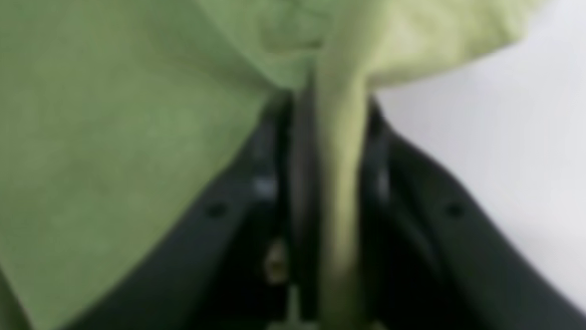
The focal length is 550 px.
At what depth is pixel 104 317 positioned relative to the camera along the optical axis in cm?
6.5

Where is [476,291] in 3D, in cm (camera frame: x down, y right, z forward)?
(1.5, 2.3, 6.5)

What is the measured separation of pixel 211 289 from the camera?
70 mm

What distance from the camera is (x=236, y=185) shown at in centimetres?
9.0

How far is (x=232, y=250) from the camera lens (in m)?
0.078

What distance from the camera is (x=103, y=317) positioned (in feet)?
0.213

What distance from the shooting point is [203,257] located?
74mm

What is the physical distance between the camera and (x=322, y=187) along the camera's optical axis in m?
0.097

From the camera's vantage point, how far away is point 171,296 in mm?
68

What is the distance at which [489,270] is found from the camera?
0.069m

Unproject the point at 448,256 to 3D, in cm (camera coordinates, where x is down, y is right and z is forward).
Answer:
(1.2, 2.1, 7.2)
